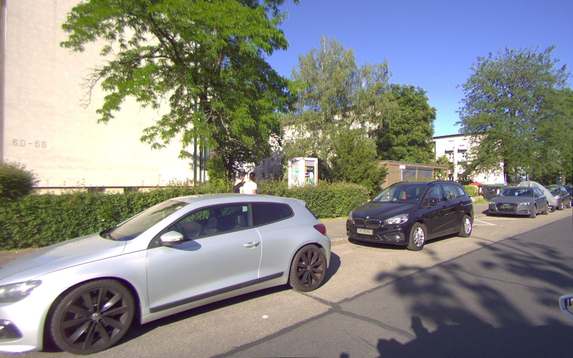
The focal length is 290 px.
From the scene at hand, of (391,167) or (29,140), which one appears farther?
(391,167)

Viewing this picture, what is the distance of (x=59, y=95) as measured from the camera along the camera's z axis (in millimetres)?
14379

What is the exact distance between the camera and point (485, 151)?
37.3m

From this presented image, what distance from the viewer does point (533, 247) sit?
6.99 meters

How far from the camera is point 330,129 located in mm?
31554

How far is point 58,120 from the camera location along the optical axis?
565 inches

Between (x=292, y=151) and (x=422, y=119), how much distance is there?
18.5 m

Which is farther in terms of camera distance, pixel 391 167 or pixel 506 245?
pixel 391 167

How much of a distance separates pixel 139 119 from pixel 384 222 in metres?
15.1

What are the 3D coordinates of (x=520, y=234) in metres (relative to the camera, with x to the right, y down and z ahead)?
(6.87, 1.53, 8.69)

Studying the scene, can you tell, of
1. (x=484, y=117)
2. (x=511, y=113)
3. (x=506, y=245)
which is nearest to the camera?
(x=506, y=245)

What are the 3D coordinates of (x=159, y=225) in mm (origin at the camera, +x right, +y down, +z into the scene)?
(-1384, 453, 3158)

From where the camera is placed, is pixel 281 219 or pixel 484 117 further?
pixel 484 117

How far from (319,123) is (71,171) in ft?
75.2

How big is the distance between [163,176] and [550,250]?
17294 mm

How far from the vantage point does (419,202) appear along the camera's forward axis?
723 cm

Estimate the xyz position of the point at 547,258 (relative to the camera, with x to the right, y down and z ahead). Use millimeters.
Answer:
(5164, 1490, 5861)

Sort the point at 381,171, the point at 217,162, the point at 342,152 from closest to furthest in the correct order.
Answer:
the point at 217,162 < the point at 342,152 < the point at 381,171

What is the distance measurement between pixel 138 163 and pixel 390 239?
48.8 feet

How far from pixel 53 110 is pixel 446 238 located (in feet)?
57.7

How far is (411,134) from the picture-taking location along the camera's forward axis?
3419 cm

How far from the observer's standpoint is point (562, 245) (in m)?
7.20

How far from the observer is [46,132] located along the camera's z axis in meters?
14.1
